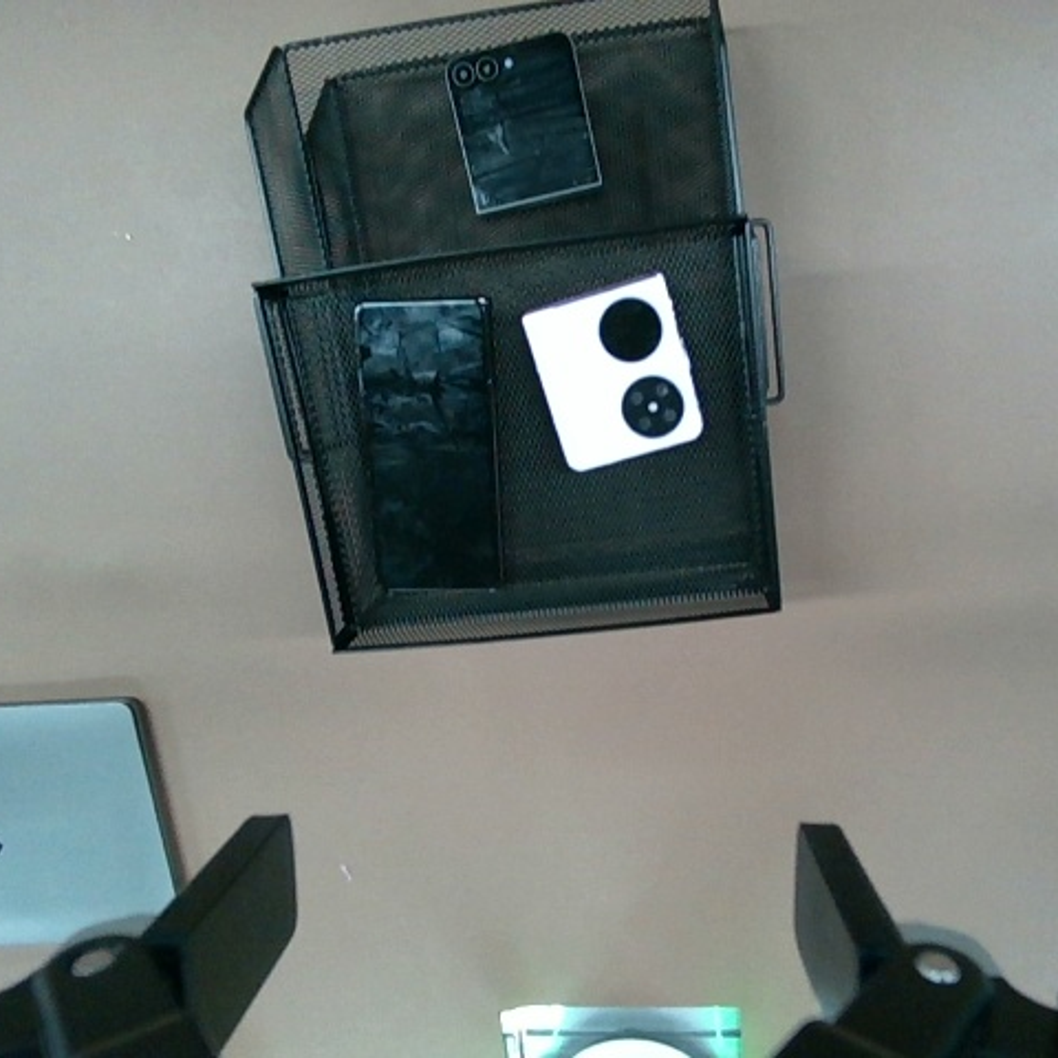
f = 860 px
Width across the lavender-white phone @ (609, 371), please. Answer: around 7.4 centimetres
Hey, how wide's the long black phone @ (430, 441)? Answer: around 7.2 centimetres
The lavender-white phone @ (609, 371) — depth? Answer: around 42.8 centimetres
For a two-finger grasp, how wide is the small squarish black phone @ (521, 124)? Answer: around 7.2 centimetres
